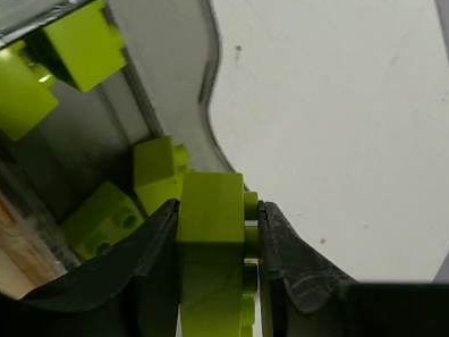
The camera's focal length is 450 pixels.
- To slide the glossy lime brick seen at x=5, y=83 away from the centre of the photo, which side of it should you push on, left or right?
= right
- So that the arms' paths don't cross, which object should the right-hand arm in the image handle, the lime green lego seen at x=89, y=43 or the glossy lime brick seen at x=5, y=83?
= the lime green lego
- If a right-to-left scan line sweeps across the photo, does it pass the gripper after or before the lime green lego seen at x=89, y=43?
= before
